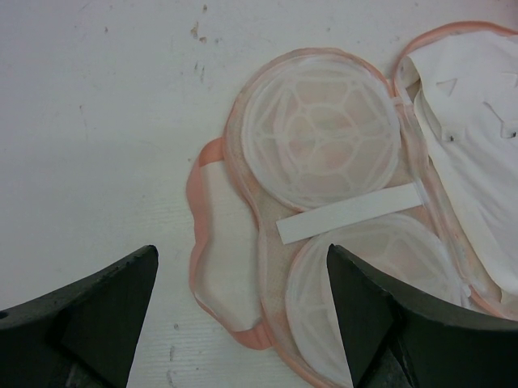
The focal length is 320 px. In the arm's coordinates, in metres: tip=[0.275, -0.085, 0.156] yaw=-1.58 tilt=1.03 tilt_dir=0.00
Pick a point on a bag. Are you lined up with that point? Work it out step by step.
Bag: pixel (396, 171)
Going straight down, the gripper lands at: (254, 253)
Error right in the image ≈ 0.133 m
Error up in the image ≈ 0.074 m
Image right, in the arm's axes = (cos(yaw), sin(yaw)) = (cos(-1.58), sin(-1.58)) = (-0.009, -1.000)
Image up, in the arm's axes = (-sin(yaw), cos(yaw)) = (1.000, -0.009)
Move = error right × image right + error up × image up = 0.133 × (-0.009, -1.000) + 0.074 × (1.000, -0.009) = (0.073, -0.134) m
Target = tip + move = (0.275, -0.085) + (0.073, -0.134) = (0.348, -0.219) m
Length of the move = √(0.073² + (-0.134)²) = 0.153 m
Lined up (within 0.02 m)? 0.153 ≥ 0.02, so no
